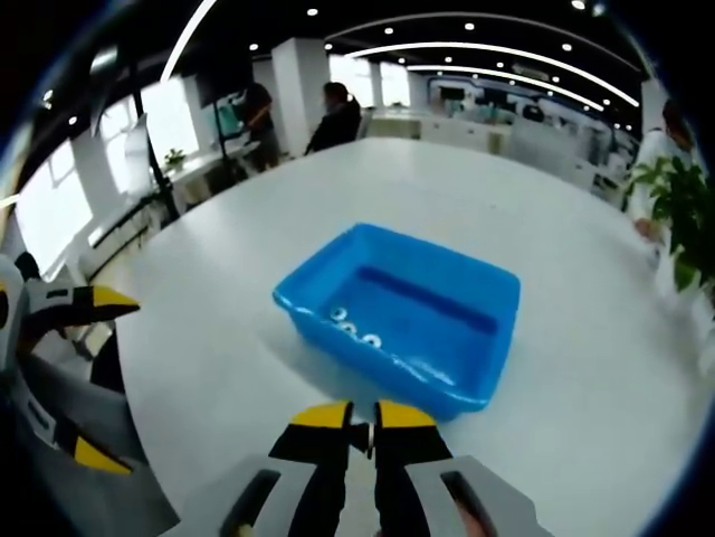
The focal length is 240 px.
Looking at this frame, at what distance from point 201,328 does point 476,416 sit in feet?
0.933

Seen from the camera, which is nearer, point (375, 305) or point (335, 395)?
point (335, 395)

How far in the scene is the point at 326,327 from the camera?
153 mm

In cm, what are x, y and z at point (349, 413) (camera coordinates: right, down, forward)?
(-0.5, 5.3, 8.8)

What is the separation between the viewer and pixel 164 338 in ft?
0.698

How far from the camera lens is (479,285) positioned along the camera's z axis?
0.630 feet

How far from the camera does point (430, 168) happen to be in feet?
1.798

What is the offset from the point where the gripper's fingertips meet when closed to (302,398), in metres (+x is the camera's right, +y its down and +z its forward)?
(-0.050, 0.028, 0.041)

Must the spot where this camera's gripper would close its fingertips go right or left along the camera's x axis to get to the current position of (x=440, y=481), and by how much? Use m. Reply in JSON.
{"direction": "right", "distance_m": 0.017}

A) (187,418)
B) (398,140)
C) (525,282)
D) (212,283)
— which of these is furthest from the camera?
(398,140)

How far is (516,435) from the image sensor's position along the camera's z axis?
124mm

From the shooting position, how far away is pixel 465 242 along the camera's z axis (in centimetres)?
30.1

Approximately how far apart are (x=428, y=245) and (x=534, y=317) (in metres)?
0.141

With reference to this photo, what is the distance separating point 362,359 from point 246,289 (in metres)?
0.184

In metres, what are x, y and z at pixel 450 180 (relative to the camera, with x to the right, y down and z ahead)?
(0.205, -0.238, 0.479)

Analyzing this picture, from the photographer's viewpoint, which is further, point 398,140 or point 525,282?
point 398,140

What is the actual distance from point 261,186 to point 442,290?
0.556 meters

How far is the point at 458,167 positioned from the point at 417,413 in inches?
25.88

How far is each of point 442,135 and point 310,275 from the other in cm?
248.9

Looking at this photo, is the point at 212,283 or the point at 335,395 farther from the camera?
the point at 212,283

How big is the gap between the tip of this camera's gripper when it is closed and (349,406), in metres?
0.032

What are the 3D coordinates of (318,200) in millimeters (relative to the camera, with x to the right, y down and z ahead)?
(-81, -161, 432)

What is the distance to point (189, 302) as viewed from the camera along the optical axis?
25.5 cm

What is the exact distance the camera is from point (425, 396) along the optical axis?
13.8 centimetres

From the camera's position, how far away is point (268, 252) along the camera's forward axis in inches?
12.50

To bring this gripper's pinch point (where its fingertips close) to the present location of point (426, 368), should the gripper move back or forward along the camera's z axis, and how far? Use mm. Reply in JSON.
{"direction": "forward", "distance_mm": 51}

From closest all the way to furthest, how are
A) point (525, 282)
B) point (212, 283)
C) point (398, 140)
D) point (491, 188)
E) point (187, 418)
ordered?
1. point (187, 418)
2. point (525, 282)
3. point (212, 283)
4. point (491, 188)
5. point (398, 140)
